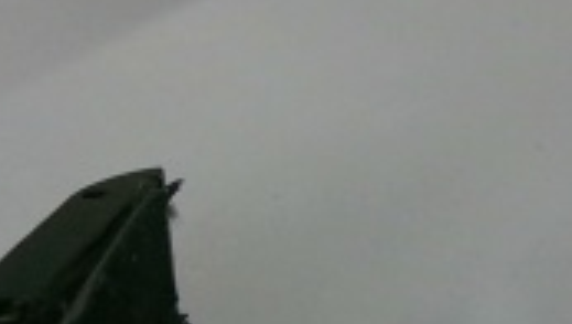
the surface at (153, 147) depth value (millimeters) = 179
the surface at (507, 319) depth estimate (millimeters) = 138
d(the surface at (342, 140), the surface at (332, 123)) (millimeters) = 6
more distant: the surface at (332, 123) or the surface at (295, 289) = surface at (332, 123)
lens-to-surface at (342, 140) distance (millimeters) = 174
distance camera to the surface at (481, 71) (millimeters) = 184
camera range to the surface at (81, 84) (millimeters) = 197
